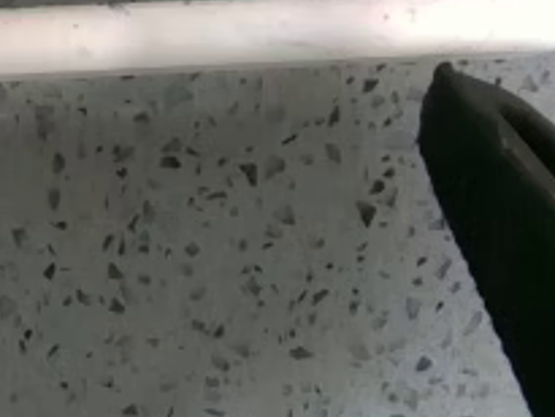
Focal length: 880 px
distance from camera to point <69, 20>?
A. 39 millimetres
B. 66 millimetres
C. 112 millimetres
C.
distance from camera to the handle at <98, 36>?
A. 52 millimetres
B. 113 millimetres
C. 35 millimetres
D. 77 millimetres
B.
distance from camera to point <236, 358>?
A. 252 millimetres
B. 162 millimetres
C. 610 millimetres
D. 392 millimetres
B.
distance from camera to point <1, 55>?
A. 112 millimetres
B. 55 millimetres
A.
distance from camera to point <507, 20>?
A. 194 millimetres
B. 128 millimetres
B.
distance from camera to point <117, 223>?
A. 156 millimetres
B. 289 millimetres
A.
